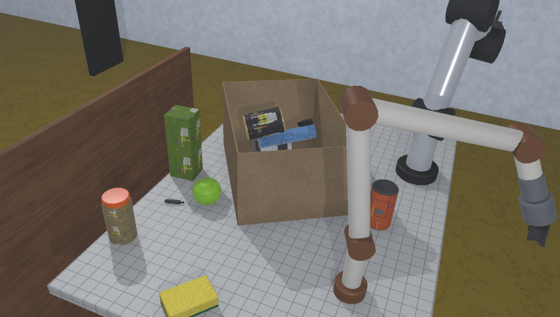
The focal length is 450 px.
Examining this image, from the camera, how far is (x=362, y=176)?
0.788m

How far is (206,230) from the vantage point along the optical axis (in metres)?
1.129

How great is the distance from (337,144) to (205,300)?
0.562 m

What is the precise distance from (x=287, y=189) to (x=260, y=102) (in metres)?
0.399

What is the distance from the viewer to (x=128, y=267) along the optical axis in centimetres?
101.8

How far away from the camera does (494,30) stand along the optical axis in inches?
47.28

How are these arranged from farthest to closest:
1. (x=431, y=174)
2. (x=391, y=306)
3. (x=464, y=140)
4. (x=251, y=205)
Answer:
1. (x=431, y=174)
2. (x=251, y=205)
3. (x=391, y=306)
4. (x=464, y=140)

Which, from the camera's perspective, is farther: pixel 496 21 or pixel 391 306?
pixel 496 21

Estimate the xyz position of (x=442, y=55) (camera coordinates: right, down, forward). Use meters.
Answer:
(0.440, -0.281, 1.217)

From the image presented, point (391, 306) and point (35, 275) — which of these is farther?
point (35, 275)

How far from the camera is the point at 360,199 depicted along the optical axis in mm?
818

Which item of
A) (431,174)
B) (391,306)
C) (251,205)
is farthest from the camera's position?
(431,174)

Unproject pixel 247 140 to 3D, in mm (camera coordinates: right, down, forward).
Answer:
(-106, -58, 1483)

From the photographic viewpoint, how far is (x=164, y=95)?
1734 mm

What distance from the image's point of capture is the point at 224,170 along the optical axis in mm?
1350

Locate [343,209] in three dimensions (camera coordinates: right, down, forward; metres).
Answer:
(0.170, 0.136, 1.192)

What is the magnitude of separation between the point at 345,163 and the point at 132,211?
20.60 inches

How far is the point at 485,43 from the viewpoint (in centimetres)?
120.1

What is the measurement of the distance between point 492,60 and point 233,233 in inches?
33.28

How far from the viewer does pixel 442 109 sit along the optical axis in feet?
4.036

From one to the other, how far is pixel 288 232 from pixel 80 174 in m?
0.714

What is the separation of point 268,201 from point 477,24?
70.3 centimetres

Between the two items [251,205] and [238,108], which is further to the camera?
[238,108]
